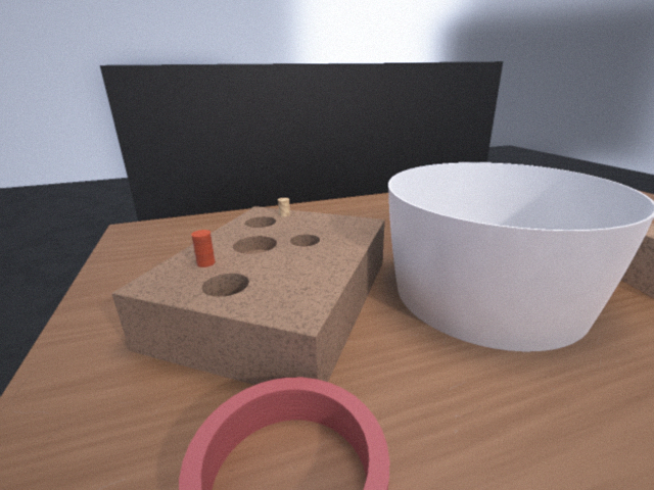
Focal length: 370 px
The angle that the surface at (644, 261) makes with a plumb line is 0°.
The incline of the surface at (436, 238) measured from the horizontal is 84°.
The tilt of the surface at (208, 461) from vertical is 0°.
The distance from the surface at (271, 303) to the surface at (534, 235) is 165 mm.
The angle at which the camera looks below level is 24°.
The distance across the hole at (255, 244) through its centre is 38 mm.
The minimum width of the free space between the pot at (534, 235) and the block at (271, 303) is 13 mm.
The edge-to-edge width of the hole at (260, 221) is 32 mm.
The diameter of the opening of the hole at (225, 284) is 33 mm.
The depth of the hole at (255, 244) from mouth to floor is 14 mm.
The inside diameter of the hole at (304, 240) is 27 mm.
